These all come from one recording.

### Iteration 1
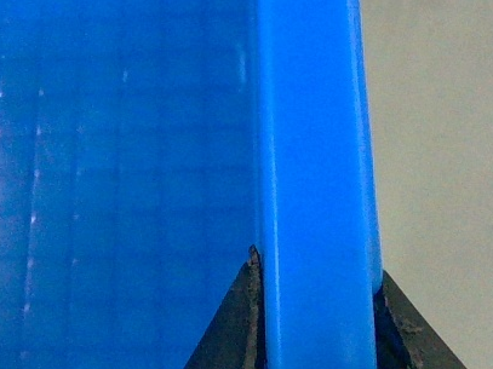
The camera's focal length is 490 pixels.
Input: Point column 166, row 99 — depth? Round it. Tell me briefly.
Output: Estimated at 9 in.
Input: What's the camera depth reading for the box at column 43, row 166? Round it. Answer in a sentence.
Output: The camera is 9 in from the box at column 43, row 166.

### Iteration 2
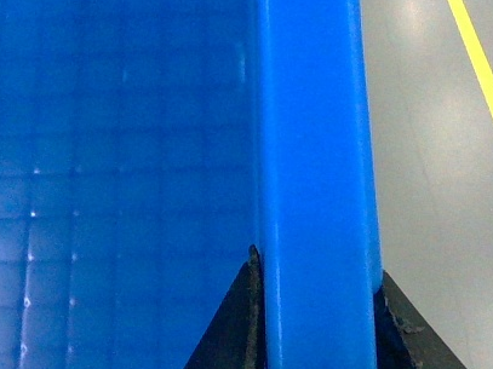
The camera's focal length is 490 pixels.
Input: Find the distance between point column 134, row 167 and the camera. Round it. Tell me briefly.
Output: Somewhere near 9 in.
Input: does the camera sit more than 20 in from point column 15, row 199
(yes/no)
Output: No.
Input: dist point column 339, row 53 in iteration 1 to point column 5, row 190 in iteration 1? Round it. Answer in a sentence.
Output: They're about 8 in apart.
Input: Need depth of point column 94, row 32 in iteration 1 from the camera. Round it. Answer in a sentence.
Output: That's 10 in.
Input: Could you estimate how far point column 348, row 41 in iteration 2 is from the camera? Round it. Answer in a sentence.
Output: It's roughly 3 in from the lens.
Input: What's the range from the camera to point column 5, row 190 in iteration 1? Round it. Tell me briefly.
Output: Roughly 9 in from the viewpoint.
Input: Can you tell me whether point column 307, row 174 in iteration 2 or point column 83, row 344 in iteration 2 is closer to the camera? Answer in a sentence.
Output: Point column 307, row 174 in iteration 2 is in front.
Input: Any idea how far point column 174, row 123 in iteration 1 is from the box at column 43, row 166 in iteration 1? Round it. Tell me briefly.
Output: Approximately 3 in.
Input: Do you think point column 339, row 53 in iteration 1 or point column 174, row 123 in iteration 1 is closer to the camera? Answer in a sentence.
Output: Point column 339, row 53 in iteration 1 is nearer the lens.
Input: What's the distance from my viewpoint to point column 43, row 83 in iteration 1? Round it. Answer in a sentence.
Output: I'd say 10 in.
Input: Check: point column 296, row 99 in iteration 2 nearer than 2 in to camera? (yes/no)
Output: No.
